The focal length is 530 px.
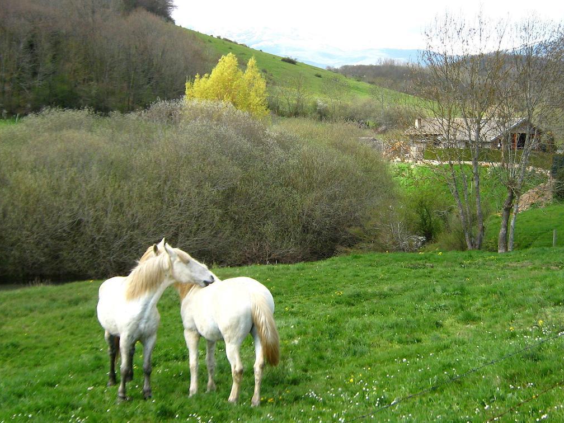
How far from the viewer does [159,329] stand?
1369 cm

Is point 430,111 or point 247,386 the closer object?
point 247,386

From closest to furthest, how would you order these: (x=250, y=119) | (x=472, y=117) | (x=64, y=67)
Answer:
1. (x=472, y=117)
2. (x=250, y=119)
3. (x=64, y=67)

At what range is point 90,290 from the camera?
21256 millimetres

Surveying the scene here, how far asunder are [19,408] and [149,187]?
79.0ft

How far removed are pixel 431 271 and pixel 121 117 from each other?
30170 millimetres

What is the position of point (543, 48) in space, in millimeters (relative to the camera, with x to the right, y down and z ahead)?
(13243, -8263, 27290)

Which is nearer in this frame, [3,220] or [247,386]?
[247,386]

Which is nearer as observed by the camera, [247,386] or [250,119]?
[247,386]

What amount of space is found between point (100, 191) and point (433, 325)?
23.2 metres

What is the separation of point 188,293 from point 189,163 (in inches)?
1000

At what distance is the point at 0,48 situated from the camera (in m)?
55.3

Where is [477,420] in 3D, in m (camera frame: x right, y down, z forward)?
(2.18, 2.33, 5.99)

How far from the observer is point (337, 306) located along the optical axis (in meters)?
14.5

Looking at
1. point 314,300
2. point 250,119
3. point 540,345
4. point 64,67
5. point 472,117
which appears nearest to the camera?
point 540,345

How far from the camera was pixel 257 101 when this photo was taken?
58.0 metres

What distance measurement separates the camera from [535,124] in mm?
26478

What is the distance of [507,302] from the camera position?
1209 centimetres

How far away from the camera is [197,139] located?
35124 mm

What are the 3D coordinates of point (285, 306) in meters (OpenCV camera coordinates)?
(0.10, 2.76, 15.54)

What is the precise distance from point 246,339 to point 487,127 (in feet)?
74.9

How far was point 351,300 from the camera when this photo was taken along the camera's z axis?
596 inches

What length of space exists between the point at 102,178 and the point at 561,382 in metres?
27.9
